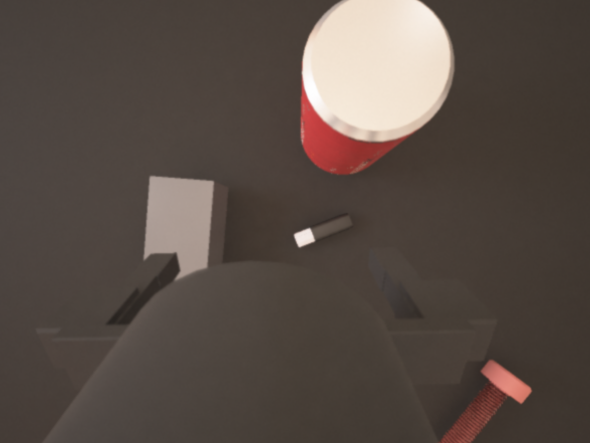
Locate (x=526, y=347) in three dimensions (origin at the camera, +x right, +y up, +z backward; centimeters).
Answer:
(20.1, -10.9, -24.2)

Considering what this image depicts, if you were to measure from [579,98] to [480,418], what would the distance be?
0.915 ft

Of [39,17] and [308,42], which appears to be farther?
[39,17]

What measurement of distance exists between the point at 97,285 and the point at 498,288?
0.361m

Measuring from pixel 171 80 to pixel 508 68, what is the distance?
0.969 feet

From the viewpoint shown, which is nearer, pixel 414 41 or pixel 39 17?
pixel 414 41

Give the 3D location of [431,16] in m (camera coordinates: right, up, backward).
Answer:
(0.065, 0.097, -0.132)

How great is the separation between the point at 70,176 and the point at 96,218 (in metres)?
0.046

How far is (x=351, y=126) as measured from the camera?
0.133 metres

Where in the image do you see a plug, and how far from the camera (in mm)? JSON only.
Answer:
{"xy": [324, 229], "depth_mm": 232}

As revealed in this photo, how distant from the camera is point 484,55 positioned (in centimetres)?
24.0

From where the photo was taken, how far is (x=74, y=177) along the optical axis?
24.6 cm

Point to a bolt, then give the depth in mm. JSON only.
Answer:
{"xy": [482, 409], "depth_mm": 223}

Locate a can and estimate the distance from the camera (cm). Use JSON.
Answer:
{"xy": [371, 78], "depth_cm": 13.2}

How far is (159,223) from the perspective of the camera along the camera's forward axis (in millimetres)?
203

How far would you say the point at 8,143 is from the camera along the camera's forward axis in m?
0.246

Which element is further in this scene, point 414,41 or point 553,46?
point 553,46

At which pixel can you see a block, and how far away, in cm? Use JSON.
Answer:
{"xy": [187, 221], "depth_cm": 20.2}

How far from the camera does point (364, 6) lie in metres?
0.132

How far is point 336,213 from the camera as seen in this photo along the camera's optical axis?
0.243 meters

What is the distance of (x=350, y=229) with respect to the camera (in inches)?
9.57
